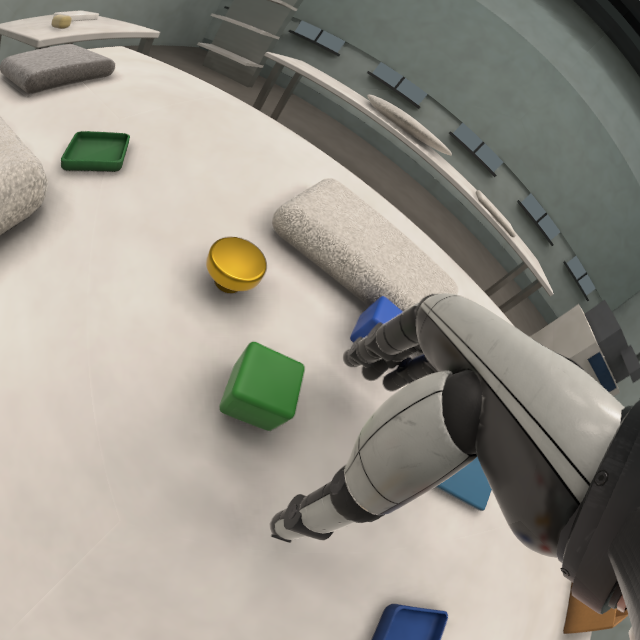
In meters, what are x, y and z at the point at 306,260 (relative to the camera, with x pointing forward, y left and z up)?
(0.386, 0.018, 0.078)

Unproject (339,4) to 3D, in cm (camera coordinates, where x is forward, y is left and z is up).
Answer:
(277.8, -30.9, 500.5)

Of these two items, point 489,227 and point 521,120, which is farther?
point 489,227

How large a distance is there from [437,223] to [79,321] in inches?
161.32

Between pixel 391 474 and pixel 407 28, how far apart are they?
17.554 ft

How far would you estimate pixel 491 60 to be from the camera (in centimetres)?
263.9

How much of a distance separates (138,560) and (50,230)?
0.312 metres

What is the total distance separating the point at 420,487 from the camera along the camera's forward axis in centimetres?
9.6

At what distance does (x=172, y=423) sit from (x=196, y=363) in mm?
57

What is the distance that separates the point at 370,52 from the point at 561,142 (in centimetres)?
329.4

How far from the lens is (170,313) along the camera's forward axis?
248 millimetres

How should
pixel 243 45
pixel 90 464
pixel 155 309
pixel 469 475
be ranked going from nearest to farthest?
pixel 90 464
pixel 155 309
pixel 469 475
pixel 243 45

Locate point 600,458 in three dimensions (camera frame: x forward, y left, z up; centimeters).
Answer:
(4.3, -6.9, -3.4)

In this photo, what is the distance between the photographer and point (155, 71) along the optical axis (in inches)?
20.28

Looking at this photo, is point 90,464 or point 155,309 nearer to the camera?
point 90,464

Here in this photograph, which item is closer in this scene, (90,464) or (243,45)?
(90,464)

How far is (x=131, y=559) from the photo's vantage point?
0.127m

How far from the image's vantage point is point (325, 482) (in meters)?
0.238

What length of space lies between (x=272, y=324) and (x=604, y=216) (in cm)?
596.0

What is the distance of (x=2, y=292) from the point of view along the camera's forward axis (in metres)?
0.155

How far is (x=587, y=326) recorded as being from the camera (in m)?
1.886

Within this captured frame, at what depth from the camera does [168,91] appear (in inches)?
18.74

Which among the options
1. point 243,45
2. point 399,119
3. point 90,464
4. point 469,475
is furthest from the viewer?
point 243,45
